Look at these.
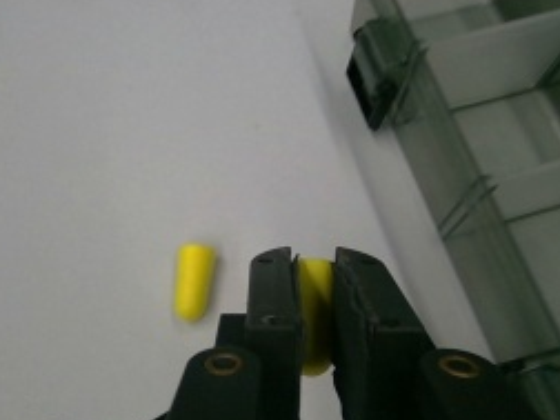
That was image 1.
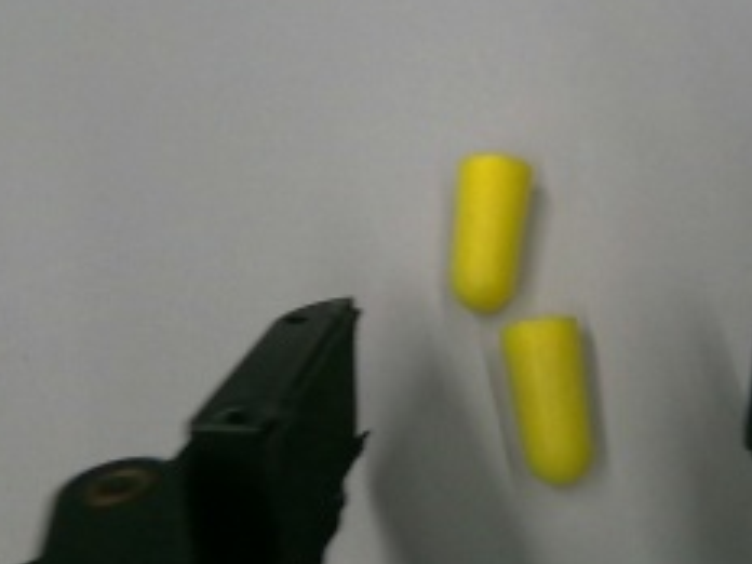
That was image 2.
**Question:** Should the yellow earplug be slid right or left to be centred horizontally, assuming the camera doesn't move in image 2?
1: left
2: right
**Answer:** 1

